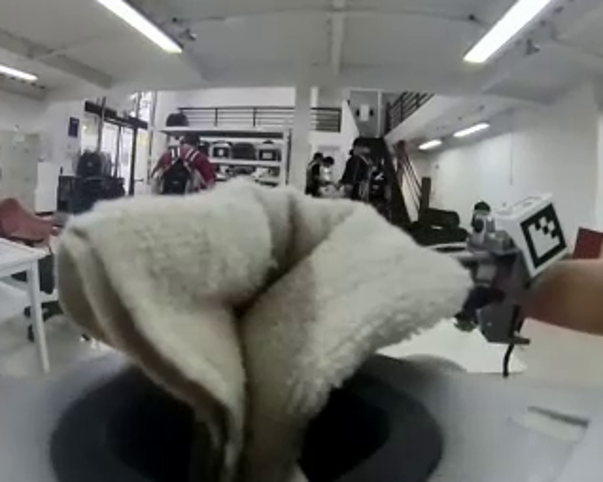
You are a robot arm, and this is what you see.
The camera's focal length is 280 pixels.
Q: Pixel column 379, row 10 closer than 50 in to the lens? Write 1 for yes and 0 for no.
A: 0
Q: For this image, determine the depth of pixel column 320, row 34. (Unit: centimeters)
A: 272 cm
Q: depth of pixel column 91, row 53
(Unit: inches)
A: 105 in
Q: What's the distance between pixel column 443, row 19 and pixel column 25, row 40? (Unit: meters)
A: 4.83 m
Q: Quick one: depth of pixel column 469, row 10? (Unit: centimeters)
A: 201 cm
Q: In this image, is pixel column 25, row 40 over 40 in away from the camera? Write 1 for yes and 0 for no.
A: 1
